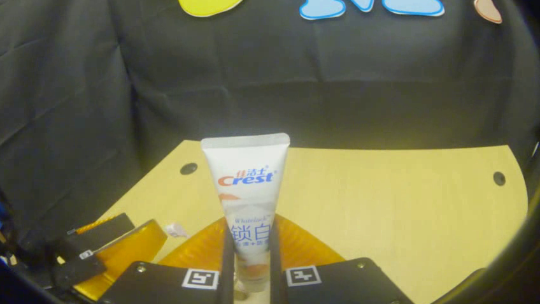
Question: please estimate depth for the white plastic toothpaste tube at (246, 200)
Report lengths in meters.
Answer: approximately 0.109 meters

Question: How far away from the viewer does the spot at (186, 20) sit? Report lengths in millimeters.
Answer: approximately 495 millimeters

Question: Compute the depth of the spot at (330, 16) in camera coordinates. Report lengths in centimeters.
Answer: approximately 36.6 centimeters

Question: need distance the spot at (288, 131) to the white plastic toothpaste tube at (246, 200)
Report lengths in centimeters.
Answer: approximately 51.6 centimeters

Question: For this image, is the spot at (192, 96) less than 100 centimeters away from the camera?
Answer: yes

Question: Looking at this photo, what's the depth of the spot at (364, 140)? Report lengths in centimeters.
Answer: approximately 52.1 centimeters

